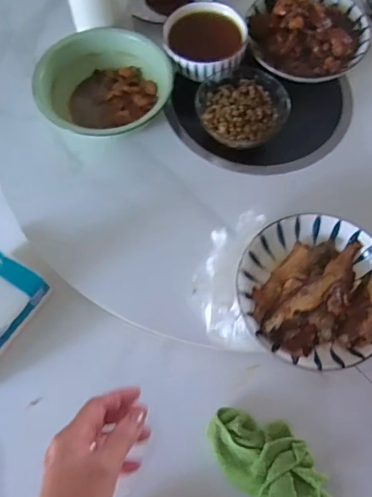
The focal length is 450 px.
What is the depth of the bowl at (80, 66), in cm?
61.5
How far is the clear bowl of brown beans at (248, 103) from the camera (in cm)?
60.7
